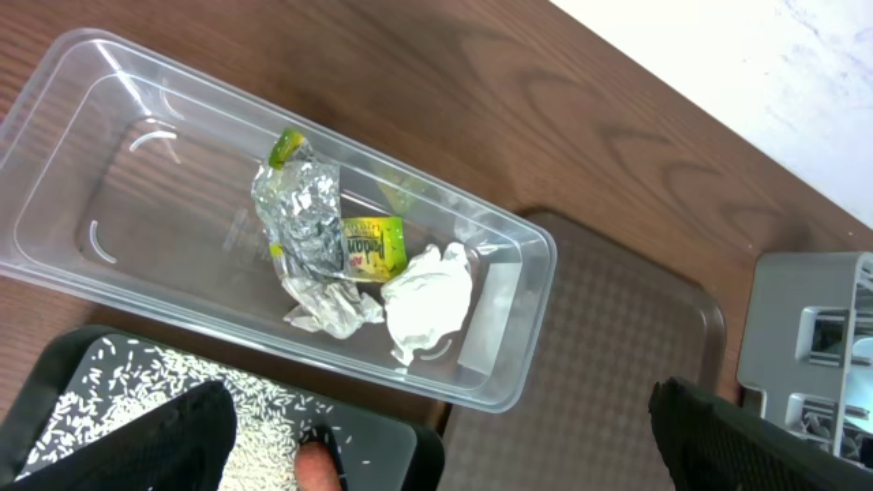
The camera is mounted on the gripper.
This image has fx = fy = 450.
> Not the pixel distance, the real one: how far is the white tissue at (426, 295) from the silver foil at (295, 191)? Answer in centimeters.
13.3 centimeters
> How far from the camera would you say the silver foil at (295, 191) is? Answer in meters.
0.274 meters
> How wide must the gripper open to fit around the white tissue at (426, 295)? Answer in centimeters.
6.3 centimeters
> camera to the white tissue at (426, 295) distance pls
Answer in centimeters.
35.2 centimeters
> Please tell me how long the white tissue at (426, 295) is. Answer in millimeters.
89 millimeters
